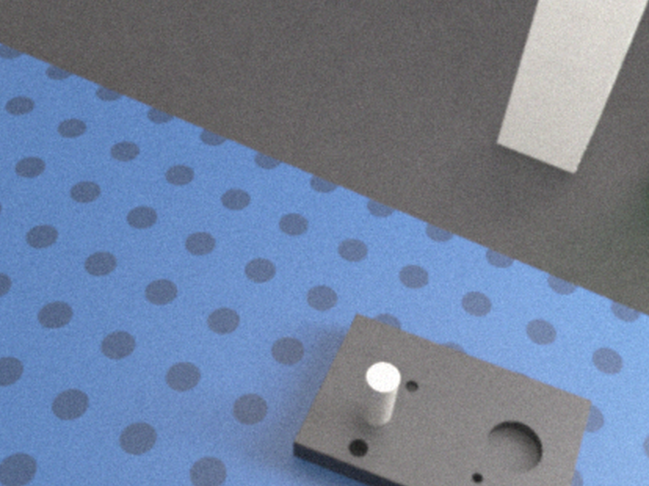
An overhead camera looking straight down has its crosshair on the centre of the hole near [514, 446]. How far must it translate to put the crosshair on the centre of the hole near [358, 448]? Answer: around 10.4 cm
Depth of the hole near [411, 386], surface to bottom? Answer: around 0.6 cm
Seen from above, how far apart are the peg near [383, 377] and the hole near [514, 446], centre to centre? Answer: around 9.4 cm
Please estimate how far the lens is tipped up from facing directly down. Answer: around 39 degrees
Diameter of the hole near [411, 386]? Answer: around 0.9 cm
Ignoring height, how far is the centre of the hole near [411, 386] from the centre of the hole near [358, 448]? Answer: around 6.0 cm
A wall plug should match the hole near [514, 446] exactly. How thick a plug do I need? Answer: around 3.8 cm
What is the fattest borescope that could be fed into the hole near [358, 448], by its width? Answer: around 1.3 cm
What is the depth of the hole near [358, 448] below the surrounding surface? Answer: around 1.7 cm
